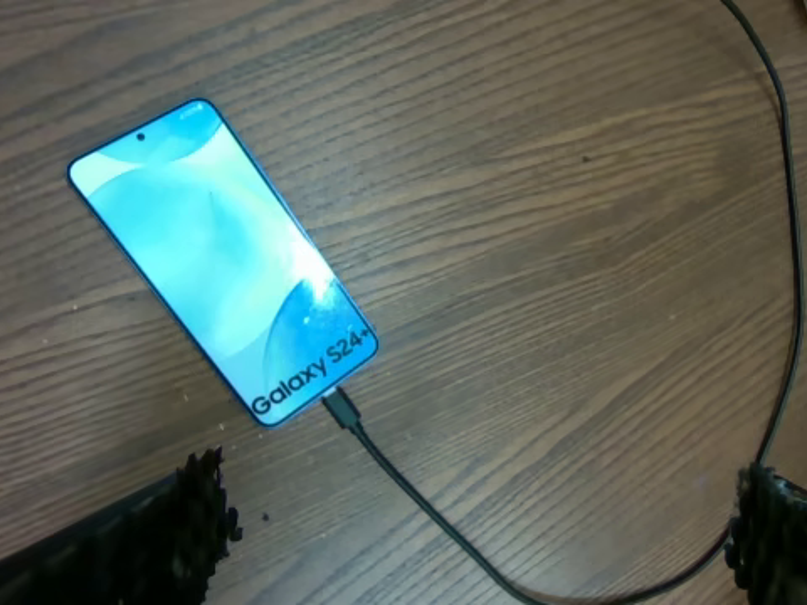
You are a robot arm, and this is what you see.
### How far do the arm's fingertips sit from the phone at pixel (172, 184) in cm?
24.4

